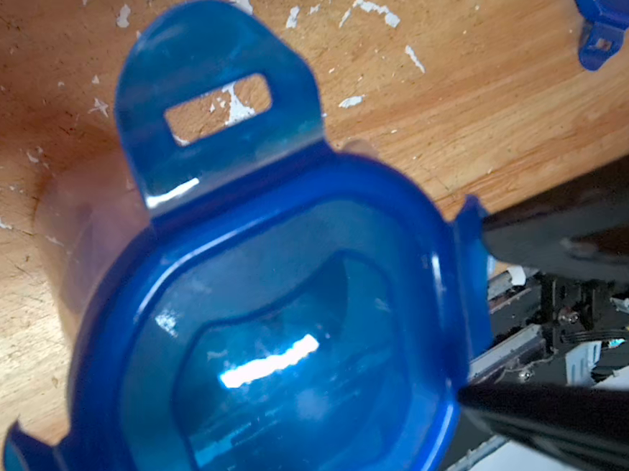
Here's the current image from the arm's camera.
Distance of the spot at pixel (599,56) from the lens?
0.382m

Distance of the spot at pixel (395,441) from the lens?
0.127m

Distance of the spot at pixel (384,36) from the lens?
0.276m

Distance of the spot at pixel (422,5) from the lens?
0.287m

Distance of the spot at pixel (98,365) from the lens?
0.081m

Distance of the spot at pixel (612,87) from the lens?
0.403m

